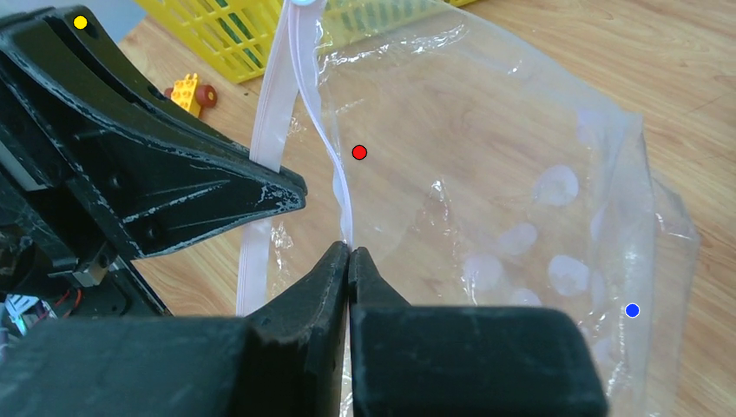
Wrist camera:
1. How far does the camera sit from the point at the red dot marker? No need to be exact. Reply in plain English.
The camera is 16 in from the point at the red dot marker.
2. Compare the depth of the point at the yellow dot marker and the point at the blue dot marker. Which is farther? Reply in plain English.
The point at the blue dot marker is further away.
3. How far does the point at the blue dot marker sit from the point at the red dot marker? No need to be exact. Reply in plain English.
Roughly 11 in in a straight line.
